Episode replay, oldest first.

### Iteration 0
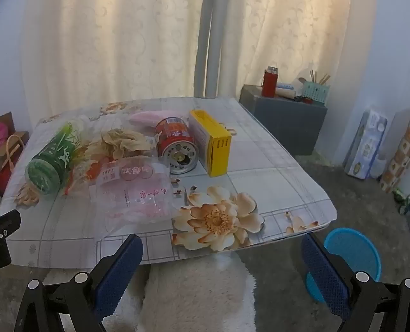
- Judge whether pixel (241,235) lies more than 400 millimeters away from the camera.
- no
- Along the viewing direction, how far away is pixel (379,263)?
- 387 millimeters
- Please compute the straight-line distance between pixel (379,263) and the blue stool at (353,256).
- 127 millimeters
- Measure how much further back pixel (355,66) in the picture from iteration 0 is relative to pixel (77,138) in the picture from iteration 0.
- 563 millimeters

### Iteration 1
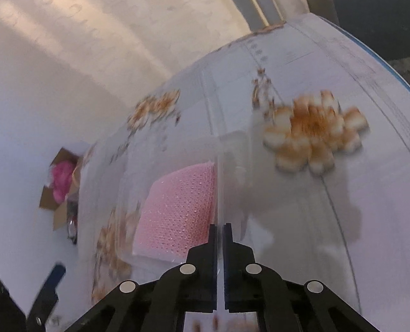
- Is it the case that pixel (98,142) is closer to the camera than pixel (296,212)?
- no
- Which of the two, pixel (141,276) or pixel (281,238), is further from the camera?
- pixel (141,276)
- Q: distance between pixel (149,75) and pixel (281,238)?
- 1012 millimeters
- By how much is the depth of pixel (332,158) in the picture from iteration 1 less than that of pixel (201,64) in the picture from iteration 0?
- 939 millimeters
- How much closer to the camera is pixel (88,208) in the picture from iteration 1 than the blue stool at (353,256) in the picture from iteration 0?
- 125 millimeters

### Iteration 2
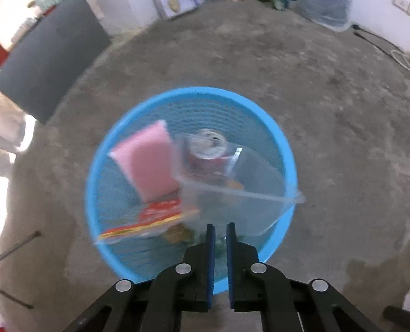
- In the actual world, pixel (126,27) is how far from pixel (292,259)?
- 1074 millimeters
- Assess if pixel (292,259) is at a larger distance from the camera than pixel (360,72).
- no
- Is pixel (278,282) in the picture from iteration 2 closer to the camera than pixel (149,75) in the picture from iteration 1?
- yes
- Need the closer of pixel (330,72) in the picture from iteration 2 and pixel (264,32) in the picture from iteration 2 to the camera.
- pixel (330,72) in the picture from iteration 2
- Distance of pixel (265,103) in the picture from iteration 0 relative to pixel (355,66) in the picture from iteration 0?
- 725 millimeters
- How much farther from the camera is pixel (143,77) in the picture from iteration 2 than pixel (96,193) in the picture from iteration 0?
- 286 millimeters
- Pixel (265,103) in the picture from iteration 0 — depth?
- 1042 millimeters
